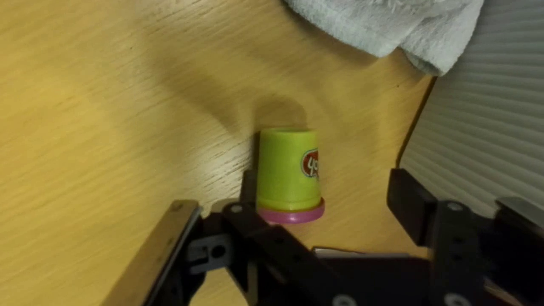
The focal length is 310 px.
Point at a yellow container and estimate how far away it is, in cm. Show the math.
Pixel: (288, 170)
Opposite edges: (290, 128), (290, 224)
Size in pixels = 224 − 128 = 96 px
Physical size ≈ 5.7 cm
Depth = focal length × physical size / size in pixels = 310 × 5.7 / 96 = 18.4 cm
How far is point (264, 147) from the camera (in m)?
0.19
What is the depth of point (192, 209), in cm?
11.6
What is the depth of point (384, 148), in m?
0.24
